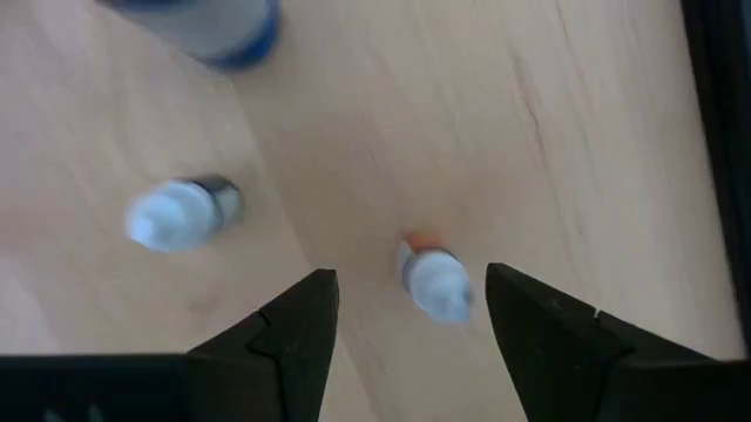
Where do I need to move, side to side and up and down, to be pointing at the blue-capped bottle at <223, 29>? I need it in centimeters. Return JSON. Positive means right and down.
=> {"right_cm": -5, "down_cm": -6}
